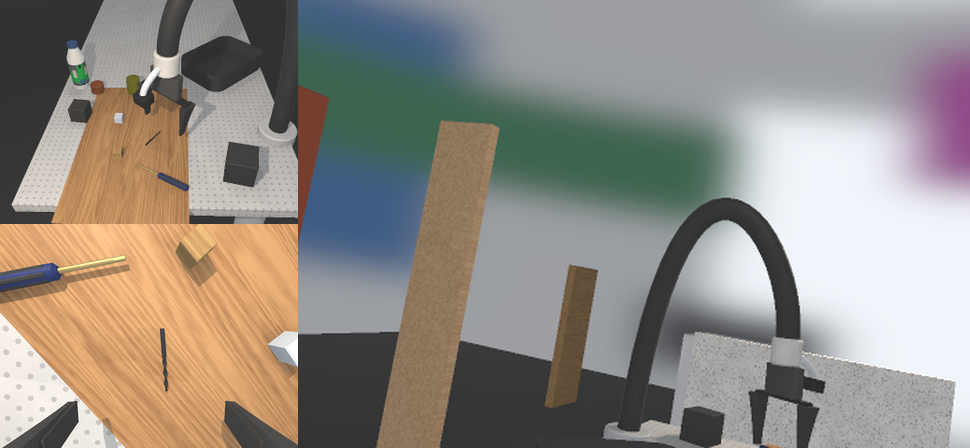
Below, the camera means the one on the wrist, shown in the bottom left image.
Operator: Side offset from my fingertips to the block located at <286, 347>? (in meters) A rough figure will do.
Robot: right by 0.11 meters
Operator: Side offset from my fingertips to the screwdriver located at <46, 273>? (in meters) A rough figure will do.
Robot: left by 0.08 meters
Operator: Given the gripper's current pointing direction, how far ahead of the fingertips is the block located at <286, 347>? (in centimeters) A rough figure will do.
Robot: 3 centimeters
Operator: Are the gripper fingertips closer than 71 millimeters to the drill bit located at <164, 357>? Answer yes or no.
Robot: yes
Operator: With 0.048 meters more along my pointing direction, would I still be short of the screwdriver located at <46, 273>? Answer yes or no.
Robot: no
